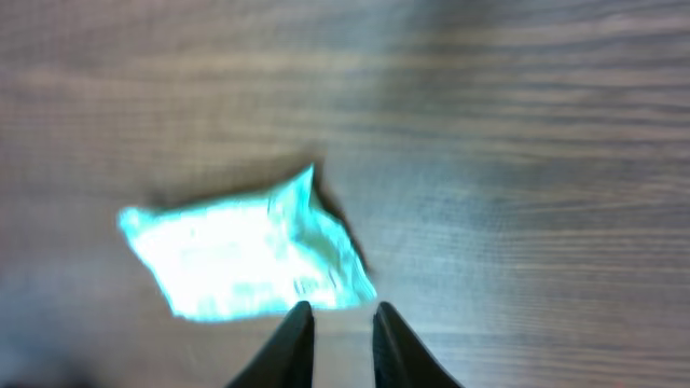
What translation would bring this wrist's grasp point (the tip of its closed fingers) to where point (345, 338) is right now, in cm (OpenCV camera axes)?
(0.3, 6.6, 14.5)

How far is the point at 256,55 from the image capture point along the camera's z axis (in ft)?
0.505

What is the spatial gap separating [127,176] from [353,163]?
14.1 centimetres

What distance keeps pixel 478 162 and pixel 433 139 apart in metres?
0.022

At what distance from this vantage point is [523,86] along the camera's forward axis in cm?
13.5

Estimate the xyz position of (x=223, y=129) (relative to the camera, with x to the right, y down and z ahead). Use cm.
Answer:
(-6.0, -3.2, 17.7)

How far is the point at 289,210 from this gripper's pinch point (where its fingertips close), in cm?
8.4

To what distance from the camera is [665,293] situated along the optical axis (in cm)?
16.5

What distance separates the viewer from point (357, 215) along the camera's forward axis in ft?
0.605

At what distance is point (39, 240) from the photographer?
0.269 meters

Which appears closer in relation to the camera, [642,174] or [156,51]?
[642,174]

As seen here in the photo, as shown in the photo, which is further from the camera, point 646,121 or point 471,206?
point 471,206

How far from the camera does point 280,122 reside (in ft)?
0.550

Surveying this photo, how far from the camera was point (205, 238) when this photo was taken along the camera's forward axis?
7.35 inches

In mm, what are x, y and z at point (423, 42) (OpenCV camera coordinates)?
(32, -58, 136)

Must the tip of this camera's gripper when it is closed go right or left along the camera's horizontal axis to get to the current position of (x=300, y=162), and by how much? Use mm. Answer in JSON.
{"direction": "left", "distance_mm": 21}

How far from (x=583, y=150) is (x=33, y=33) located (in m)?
0.264

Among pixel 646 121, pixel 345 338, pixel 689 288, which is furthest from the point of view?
pixel 345 338

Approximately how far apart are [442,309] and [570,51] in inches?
5.74

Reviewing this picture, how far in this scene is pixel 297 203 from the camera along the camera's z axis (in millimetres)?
175

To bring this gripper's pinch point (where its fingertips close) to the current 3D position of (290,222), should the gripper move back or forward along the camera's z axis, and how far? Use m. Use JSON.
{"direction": "forward", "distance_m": 0.076}

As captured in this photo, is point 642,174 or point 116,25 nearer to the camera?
point 642,174

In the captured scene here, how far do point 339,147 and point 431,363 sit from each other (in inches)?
4.68

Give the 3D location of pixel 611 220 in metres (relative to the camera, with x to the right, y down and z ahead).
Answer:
(0.119, 0.012, 0.153)

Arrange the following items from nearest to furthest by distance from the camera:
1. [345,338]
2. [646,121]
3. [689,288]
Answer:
[646,121] → [689,288] → [345,338]

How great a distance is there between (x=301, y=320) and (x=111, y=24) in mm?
168

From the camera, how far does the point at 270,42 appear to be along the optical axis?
0.150m
